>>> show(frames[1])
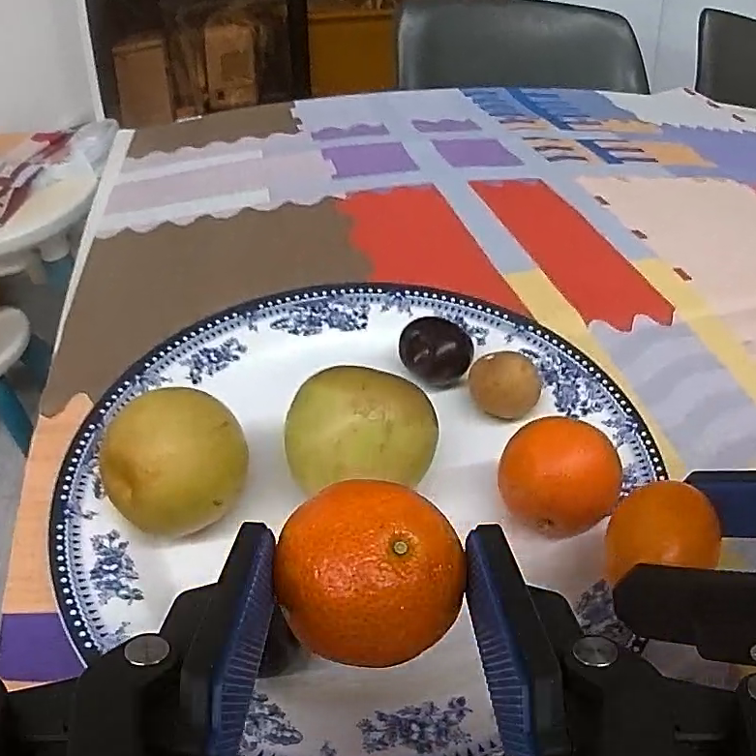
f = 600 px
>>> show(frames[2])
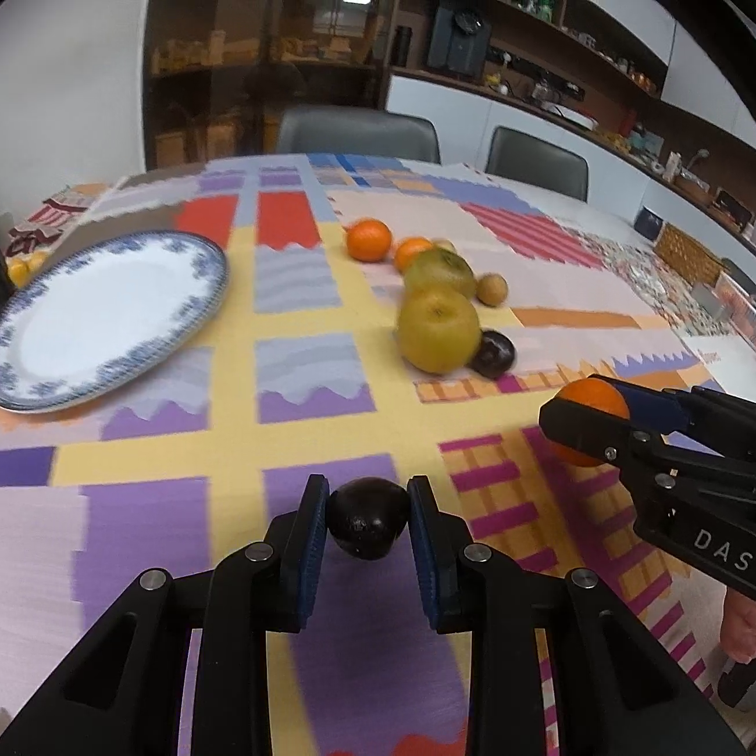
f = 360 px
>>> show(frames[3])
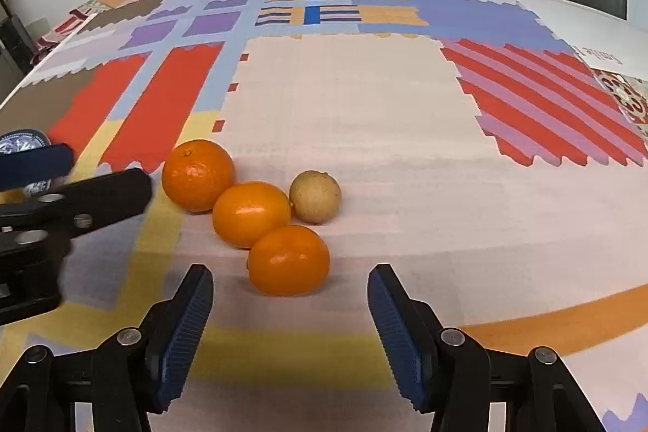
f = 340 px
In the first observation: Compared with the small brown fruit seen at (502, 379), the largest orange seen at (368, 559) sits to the left in the photo.
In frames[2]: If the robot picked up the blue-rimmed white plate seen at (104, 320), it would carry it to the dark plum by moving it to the right in the frame.
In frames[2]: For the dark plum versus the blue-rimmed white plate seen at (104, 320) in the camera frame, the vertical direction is down.
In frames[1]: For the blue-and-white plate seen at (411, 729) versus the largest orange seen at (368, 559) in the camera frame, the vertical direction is down.
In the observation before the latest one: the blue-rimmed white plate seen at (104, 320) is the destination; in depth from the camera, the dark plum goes farther
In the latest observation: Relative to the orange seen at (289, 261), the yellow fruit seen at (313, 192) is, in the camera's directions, 11 mm to the right, 27 mm up and 24 mm forward.
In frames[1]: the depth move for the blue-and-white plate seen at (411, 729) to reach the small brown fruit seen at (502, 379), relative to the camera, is farther
